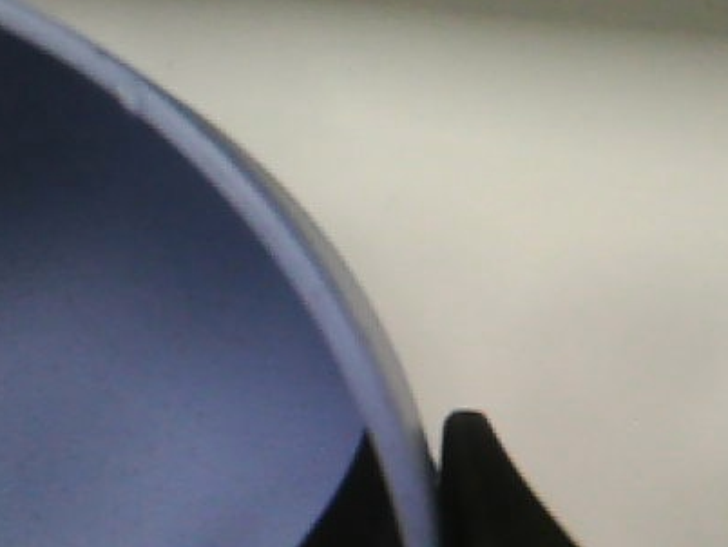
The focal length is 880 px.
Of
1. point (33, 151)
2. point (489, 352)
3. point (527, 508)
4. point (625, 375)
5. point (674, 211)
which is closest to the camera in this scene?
point (527, 508)

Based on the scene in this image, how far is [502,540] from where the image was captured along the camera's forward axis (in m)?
0.082

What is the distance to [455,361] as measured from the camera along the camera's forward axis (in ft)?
1.179

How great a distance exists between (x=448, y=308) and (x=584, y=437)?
7.2 cm

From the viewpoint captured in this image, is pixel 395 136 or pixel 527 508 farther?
pixel 395 136

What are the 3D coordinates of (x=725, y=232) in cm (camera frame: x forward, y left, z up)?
(29.5, -12.3, 1.4)

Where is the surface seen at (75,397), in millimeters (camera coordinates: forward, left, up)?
(153, 48, -20)

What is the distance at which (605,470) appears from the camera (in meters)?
0.339

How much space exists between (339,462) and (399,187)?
0.721ft

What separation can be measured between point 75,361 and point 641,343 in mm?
224

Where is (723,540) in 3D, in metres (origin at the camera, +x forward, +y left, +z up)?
(0.324, -0.132, -0.098)

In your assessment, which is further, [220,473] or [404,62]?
[404,62]

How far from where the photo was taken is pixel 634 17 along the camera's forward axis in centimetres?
29.0

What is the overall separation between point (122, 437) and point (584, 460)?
9.16 inches

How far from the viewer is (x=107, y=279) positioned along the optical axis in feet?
0.480

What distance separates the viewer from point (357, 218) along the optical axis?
0.363 metres

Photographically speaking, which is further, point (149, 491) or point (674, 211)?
point (674, 211)

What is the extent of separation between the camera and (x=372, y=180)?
1.165 ft

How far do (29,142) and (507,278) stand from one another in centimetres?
22.8

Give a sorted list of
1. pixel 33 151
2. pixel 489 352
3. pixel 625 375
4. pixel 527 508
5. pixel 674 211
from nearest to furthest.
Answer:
pixel 527 508
pixel 33 151
pixel 674 211
pixel 625 375
pixel 489 352

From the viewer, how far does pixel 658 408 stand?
0.322 meters

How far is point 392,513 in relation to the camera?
8.9 cm

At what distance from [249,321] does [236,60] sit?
0.251 m
